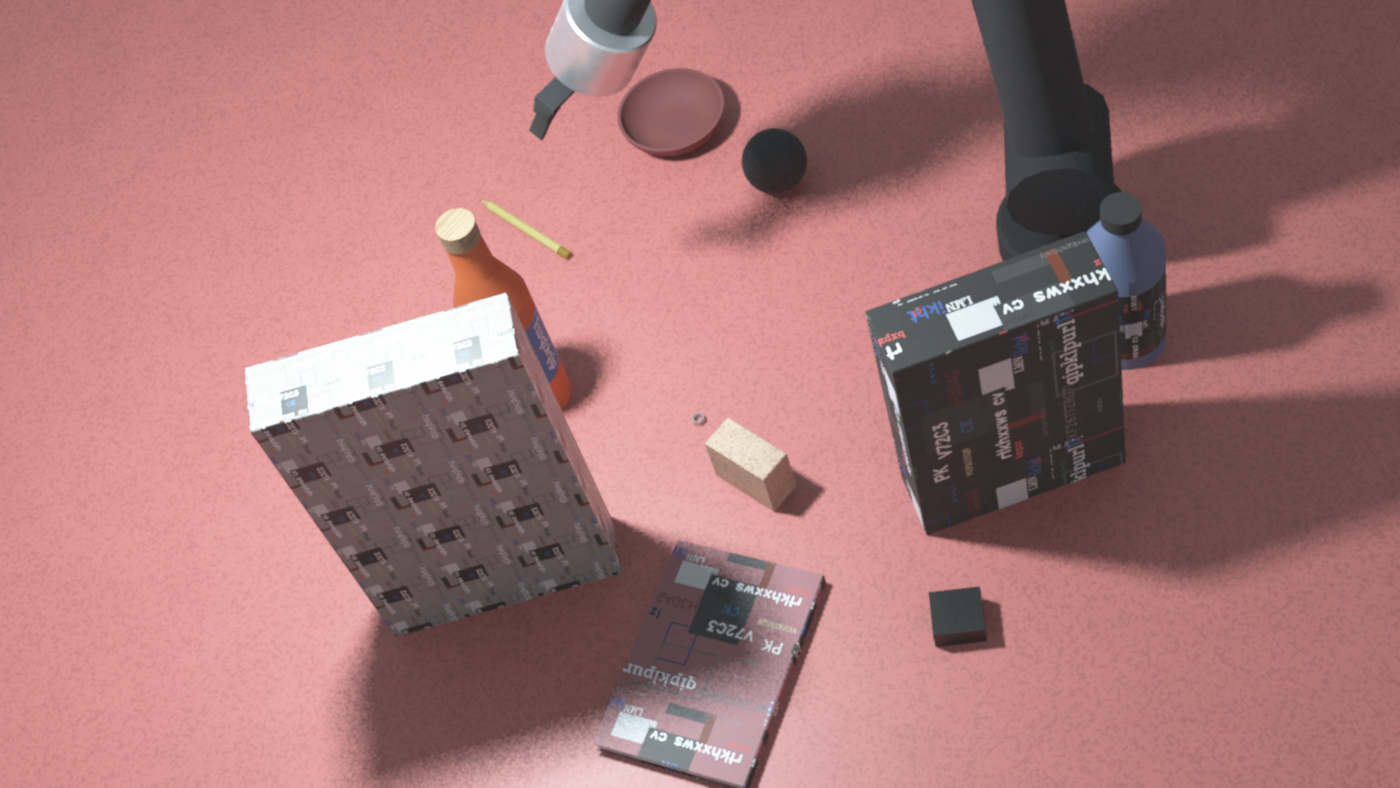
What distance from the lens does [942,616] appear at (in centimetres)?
147.4

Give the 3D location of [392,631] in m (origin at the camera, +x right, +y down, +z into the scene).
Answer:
(-0.240, 0.185, 1.570)

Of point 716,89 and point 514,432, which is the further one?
point 716,89

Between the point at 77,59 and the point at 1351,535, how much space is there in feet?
4.299

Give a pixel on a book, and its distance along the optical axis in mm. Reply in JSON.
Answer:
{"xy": [711, 665], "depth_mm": 1497}

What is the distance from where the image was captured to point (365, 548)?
1.469m

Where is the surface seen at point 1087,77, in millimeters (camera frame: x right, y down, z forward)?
(338, -276, 1754)

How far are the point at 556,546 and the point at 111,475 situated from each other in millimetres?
447

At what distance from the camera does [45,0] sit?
6.839ft

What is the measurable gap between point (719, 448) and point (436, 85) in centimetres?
55.0

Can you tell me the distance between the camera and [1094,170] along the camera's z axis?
4.987ft

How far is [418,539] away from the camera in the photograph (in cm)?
147.4

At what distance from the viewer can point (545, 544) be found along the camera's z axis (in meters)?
1.514

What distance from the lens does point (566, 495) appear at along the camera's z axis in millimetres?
1467

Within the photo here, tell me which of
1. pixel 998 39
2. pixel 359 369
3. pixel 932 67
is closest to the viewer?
pixel 359 369

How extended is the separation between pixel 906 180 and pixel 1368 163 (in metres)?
0.379

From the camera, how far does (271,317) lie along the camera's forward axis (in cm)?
178.6

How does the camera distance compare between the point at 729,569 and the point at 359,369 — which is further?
the point at 729,569
